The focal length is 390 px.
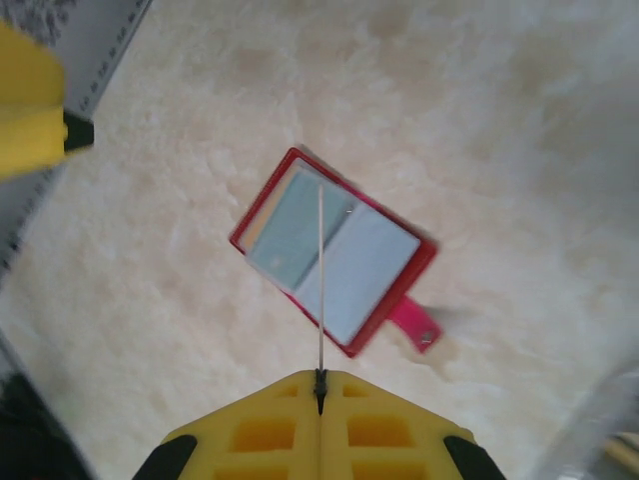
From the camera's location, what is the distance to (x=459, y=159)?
290 mm

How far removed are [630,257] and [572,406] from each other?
3.74 inches

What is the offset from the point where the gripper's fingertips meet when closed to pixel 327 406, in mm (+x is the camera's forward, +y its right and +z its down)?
(-20, 1, -5)

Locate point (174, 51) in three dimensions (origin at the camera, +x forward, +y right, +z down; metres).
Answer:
(0.470, -0.176, -0.232)

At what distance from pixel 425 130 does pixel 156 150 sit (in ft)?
0.995

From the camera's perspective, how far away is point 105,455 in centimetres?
38.1

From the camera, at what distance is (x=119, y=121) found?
489 millimetres

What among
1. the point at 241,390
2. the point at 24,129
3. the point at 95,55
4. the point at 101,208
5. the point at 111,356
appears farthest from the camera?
the point at 95,55

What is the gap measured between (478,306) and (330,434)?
225 millimetres

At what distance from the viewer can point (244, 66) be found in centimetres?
41.1

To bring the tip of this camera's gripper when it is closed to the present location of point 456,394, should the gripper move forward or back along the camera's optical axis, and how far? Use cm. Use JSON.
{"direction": "forward", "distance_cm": 16.4}

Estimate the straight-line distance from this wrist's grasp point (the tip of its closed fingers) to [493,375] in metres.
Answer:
0.199

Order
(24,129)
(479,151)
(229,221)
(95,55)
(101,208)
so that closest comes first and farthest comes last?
(24,129) → (479,151) → (229,221) → (101,208) → (95,55)

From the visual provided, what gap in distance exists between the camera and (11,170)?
0.204 m

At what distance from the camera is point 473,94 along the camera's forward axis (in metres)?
0.295

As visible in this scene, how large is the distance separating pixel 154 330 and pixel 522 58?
39.7cm

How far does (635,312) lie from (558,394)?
0.213 ft

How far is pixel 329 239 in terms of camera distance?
12.24 inches

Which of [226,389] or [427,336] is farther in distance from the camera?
[226,389]

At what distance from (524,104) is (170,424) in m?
0.393

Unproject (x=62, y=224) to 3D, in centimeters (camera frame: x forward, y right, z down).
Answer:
(49.6, -32.8, -2.5)

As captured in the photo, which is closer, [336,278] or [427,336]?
[427,336]

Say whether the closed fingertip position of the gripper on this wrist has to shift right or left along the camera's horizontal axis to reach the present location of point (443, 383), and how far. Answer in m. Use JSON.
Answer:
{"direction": "right", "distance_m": 0.083}

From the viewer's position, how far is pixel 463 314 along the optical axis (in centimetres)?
26.6

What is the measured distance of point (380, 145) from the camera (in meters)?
0.321

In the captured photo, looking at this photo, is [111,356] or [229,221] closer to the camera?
[229,221]

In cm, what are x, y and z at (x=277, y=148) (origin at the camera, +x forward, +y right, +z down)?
(36.8, -4.0, -9.0)
